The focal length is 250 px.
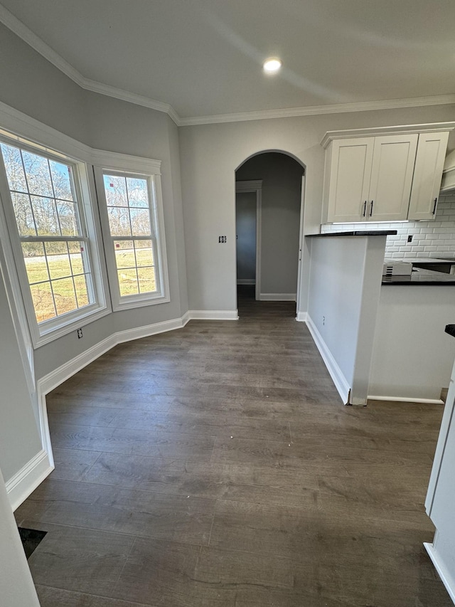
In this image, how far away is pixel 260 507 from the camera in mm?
1216

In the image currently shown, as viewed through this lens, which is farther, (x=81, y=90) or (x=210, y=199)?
(x=210, y=199)

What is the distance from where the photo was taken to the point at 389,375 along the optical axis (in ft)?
6.41

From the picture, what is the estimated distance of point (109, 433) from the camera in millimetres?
1712

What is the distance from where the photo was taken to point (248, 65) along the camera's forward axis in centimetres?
244

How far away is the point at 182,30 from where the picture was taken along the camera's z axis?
2004 millimetres

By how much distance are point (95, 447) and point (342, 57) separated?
12.5ft

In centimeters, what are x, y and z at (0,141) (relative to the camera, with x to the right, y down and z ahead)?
(-167, -119, 184)

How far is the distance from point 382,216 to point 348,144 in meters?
0.97

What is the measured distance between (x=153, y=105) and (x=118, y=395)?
3.29m

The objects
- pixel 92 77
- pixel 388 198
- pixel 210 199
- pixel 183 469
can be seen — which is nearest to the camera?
pixel 183 469

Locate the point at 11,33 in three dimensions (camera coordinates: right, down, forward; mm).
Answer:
(-1611, -2011, 1866)

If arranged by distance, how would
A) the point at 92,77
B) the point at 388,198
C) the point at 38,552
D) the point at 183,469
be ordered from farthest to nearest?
the point at 388,198, the point at 92,77, the point at 183,469, the point at 38,552

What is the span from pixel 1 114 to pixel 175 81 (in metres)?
1.69

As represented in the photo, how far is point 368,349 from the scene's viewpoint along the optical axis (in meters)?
1.85

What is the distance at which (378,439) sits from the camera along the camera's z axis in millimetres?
1611

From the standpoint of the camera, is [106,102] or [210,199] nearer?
[106,102]

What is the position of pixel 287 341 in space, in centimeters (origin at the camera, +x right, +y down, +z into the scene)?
(76, 48, 316)

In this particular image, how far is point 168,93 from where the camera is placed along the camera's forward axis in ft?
9.42

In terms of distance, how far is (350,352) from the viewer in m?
1.98

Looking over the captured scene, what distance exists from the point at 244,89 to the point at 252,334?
289 centimetres

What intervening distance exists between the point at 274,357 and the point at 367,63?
120 inches
